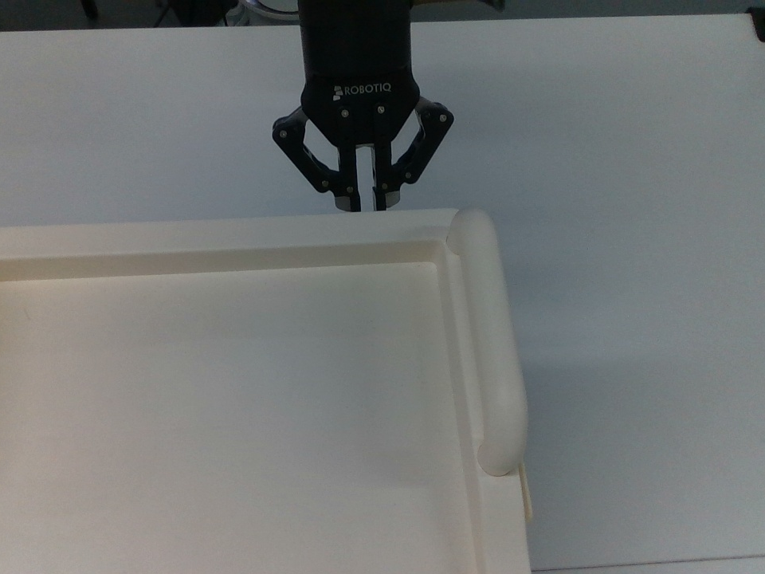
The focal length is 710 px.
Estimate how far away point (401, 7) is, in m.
0.459
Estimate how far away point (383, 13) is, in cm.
45.1
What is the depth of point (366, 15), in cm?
44.7
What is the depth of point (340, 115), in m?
0.490
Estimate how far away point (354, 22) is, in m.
0.449
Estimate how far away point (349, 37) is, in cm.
45.3
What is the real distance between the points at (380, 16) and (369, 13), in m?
0.008
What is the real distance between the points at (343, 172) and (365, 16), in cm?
11.2
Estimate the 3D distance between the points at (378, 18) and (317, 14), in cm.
3.9
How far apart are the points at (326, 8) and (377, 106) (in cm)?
7.4
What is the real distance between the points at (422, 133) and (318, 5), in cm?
11.8
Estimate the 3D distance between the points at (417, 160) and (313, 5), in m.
0.129
